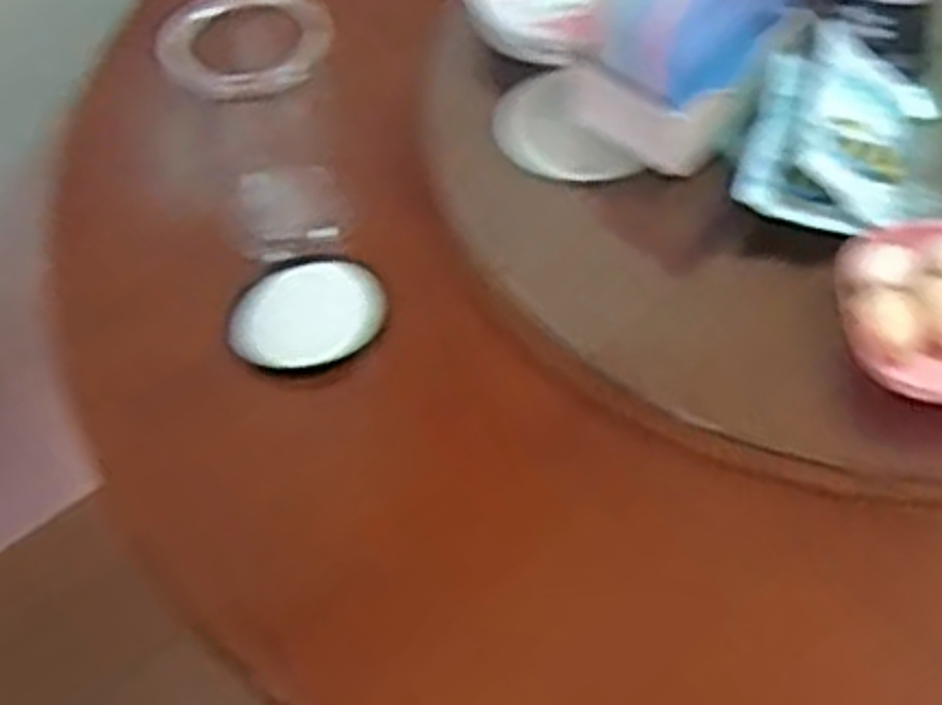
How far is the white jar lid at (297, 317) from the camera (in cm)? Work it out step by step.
Opposite edges: (228, 318), (387, 318)
Physical span ~ 11.1 cm
Span in the image = 387 - 228 = 159 px
Focal length ~ 1330 px
Distance = focal length * physical span / span in the image = 1330 * 11.1 / 159 = 92.8 cm
